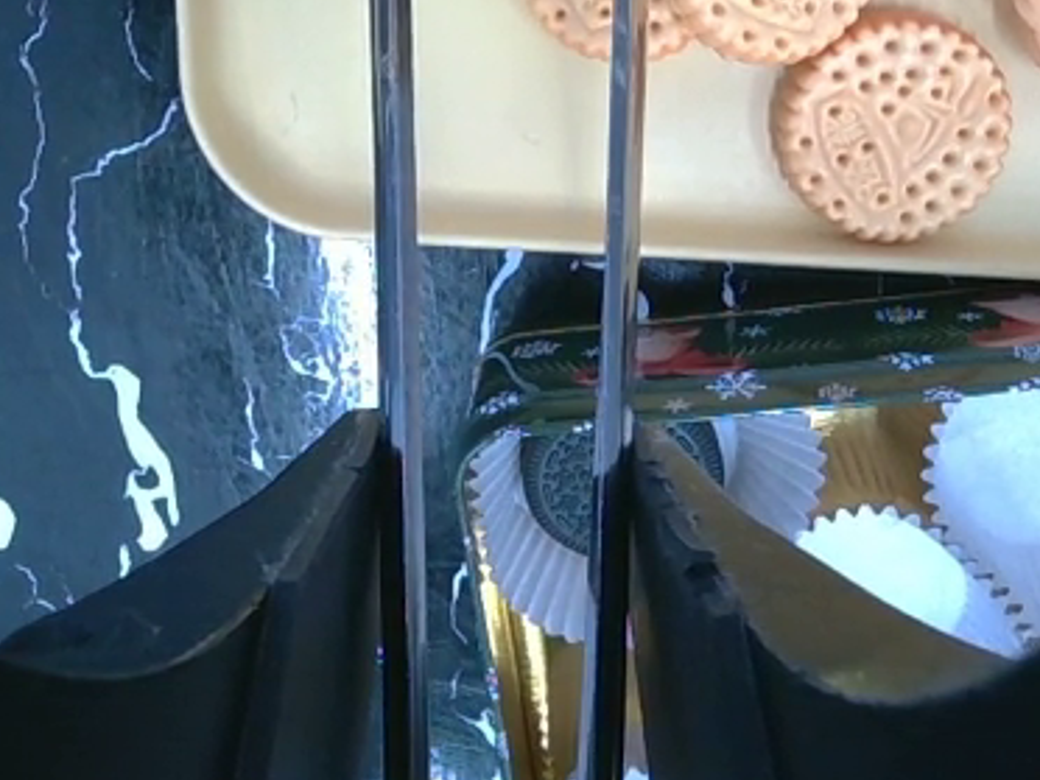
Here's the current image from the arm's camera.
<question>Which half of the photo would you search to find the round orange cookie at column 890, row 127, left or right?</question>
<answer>right</answer>
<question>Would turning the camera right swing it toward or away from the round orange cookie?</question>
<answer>toward</answer>
